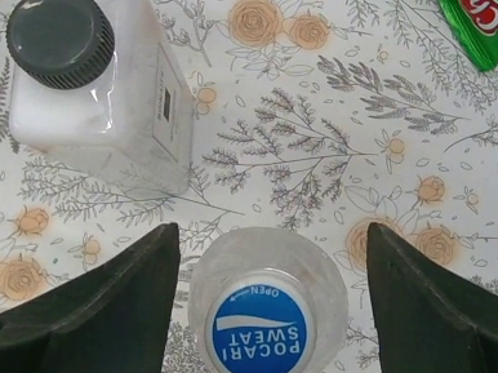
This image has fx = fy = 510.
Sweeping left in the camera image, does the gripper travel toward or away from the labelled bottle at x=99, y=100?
toward
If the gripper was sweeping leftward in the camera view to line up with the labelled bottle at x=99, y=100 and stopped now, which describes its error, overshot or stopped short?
stopped short
